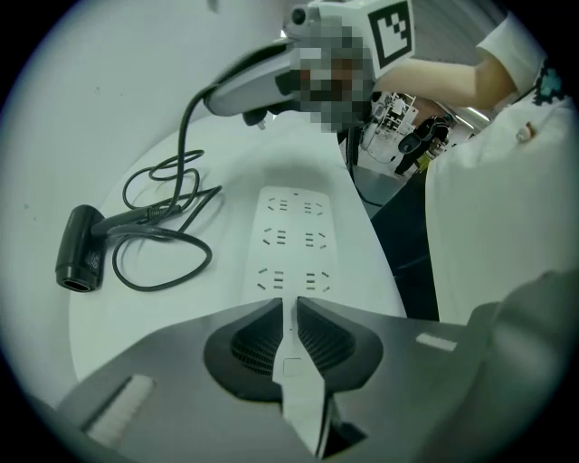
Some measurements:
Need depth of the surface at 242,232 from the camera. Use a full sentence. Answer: The surface at 242,232 lies at roughly 0.159 meters from the camera.
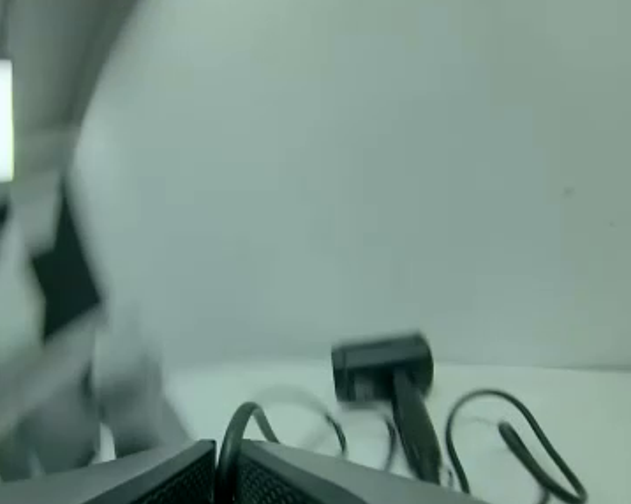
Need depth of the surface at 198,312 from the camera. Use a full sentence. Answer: The surface at 198,312 lies at roughly 0.759 meters from the camera.
